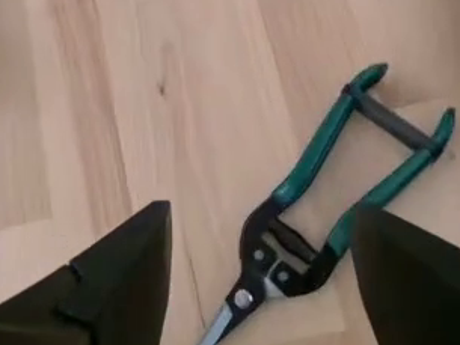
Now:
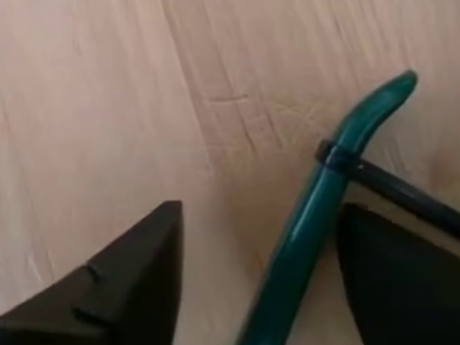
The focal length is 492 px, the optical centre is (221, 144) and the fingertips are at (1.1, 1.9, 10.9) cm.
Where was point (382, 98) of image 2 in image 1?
[371, 72]
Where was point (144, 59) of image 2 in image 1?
[256, 49]
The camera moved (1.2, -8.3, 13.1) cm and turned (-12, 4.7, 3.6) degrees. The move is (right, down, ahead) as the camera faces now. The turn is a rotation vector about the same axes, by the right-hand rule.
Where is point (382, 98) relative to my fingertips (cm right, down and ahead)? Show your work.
Match in image 1: (371, 72)
Lens distortion: small
Corrected for the turn = (371, 72) rotated by (12, -4.7, -3.6) degrees = (327, -44)
Shift in y = -44 − 98 = -142 px
Pixels from centre = -44 − 144 = -188 px
Depth = (focal length × move down − pixels from centre × move ahead) / shift = (492 × (-8.3) − (-188) × 13.1) / (-142) = (-4083.6 − (-2462.8)) / (-142) = -1620.8 / (-142) = 11.4 cm
Right of the camera = (x − centre x) × depth / focal length = (382 − 221) × 11.4 / 492 = 3.7 cm
Down from the camera = (y − centre y) × depth / focal length = (98 − 144) × 11.4 / 492 = -1.1 cm
From the fingertips = (right, down, depth) − fingertips = (3.7, -1.1, 11.4) − (1.1, 1.9, 10.9) = (2.6, -3.0, 0.5) cm
If I closed now, would that point be between the fingertips? no
